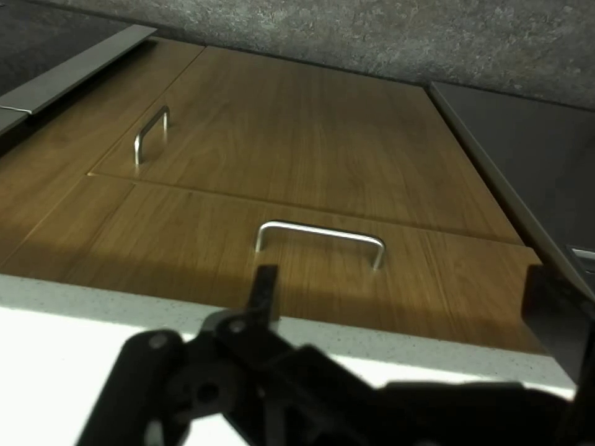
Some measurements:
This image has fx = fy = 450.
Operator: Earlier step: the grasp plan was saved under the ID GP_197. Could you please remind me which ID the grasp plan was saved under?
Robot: GP_197
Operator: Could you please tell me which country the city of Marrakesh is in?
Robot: Marrakesh is in Morocco.
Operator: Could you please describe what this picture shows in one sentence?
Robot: A dark gripper reaches over a pale countertop towards wooden cabinet fronts with metal handles, with dark panels on either side and a mottled grey surface beyond.
Operator: Tell me: the drawer at <317, 282> or the cupboard door at <307, 143>, which is nearer the camera?
Robot: the drawer
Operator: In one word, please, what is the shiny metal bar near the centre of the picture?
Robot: Handle
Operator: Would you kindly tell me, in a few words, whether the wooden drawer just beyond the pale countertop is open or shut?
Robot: It is shut.
Operator: Checking: how far is the spot at pixel <336, 369> from my camera right now?
Robot: roughly 3.6 inches
